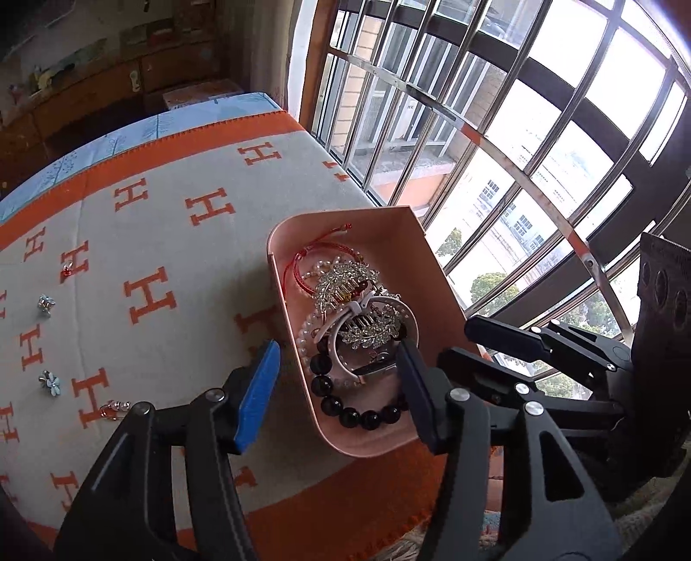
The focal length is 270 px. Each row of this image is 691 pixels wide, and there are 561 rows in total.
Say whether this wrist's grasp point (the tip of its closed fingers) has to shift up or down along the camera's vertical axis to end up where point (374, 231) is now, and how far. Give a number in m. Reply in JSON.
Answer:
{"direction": "up", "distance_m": 0.071}

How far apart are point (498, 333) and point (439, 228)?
521mm

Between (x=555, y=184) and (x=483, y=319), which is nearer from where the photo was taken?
(x=483, y=319)

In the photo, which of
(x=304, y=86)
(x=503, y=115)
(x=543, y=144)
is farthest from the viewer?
(x=304, y=86)

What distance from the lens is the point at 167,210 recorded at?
23.8cm

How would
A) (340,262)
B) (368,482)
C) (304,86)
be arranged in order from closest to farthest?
(368,482) → (340,262) → (304,86)

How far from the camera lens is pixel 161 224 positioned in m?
0.23

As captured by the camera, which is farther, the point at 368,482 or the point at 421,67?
the point at 421,67

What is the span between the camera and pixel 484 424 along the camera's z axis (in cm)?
6.2

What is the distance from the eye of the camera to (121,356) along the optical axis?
0.506ft

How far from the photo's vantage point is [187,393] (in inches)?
6.21

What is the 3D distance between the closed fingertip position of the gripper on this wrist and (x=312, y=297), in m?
0.09

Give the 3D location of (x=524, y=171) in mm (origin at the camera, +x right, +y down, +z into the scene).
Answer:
(335, -180, 367)

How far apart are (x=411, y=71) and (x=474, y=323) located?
1.987 ft

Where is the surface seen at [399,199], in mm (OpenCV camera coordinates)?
(168, -198, 709)

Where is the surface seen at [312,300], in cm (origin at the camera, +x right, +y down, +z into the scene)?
(-2.2, 2.4, 21.6)

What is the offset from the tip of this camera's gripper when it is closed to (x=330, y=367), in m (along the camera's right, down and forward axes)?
(-0.006, 0.034, 0.048)

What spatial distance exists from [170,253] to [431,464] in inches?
11.61

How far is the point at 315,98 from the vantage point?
0.81 m

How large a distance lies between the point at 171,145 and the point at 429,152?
1.774 ft

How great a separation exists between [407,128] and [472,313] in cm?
50.1

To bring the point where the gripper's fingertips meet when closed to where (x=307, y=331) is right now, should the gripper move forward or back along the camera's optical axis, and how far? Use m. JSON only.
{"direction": "forward", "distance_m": 0.068}

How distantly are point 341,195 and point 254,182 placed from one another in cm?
10.2

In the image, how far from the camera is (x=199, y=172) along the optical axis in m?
0.28

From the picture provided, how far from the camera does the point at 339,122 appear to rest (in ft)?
2.75

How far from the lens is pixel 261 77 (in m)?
0.56
